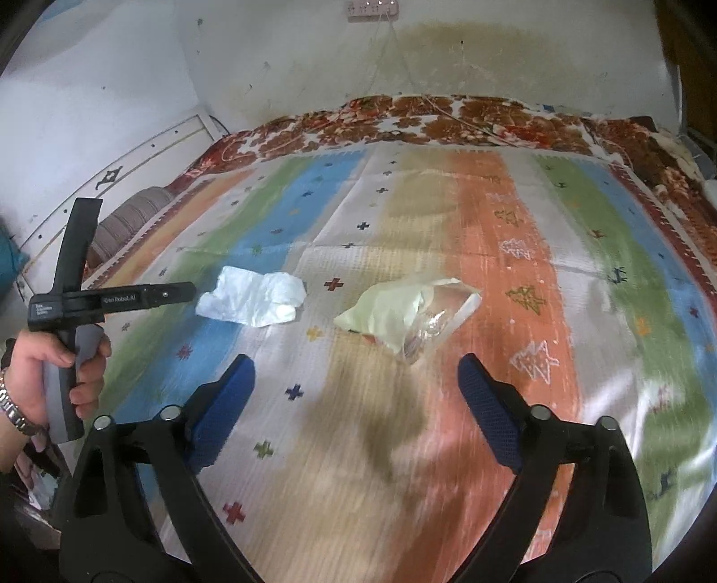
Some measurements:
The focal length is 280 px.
nearer the camera? pixel (x=359, y=99) or pixel (x=441, y=214)
Answer in a sentence.
Pretty sure it's pixel (x=441, y=214).
What's the distance to pixel (x=477, y=150) from the camera position in centimetres? Answer in a sentence.
Its depth is about 52.6 cm.
Which of pixel (x=463, y=259) or pixel (x=267, y=250) is the shorter distance from the camera? Tell me briefly.
Pixel (x=463, y=259), it seems.
Pixel (x=300, y=481): more than 40 cm from the lens or not? Yes or no?
no
Depth estimate for pixel (x=196, y=331), please. Answer in centimetres. Tell me briefly.
Depth: 27.8 cm.
If you stretched a string from pixel (x=463, y=259) straight to pixel (x=267, y=250), how long would it be in centimetres? Tell me briefly.
roughly 25.5 cm
